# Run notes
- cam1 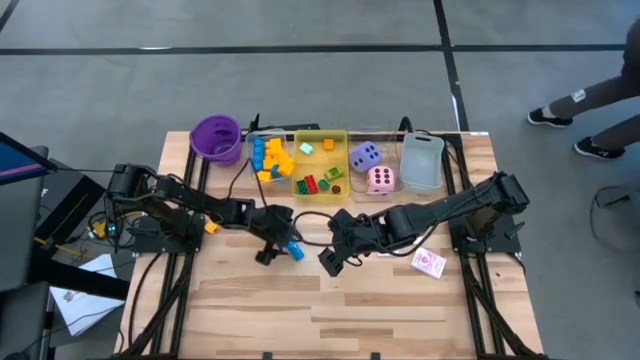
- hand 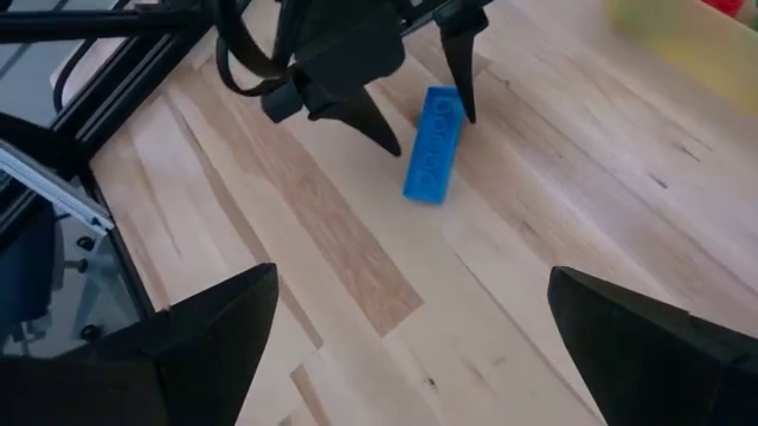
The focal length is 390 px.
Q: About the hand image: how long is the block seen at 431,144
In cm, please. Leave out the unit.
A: 9.8
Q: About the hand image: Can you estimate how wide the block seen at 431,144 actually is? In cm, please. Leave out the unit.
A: 3.4
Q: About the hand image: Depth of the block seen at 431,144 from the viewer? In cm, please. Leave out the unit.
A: 31.0
